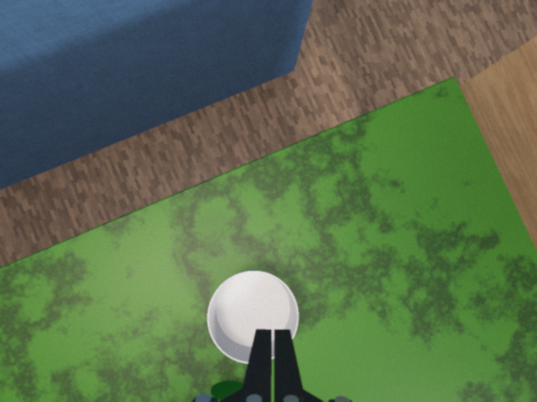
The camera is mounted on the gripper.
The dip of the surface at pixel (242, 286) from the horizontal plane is 0 deg.
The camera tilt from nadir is 5 deg.
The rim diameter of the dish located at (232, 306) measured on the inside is 97 mm.
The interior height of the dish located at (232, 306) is 33 mm.
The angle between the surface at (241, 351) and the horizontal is 81 deg.
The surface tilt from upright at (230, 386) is 0 deg.
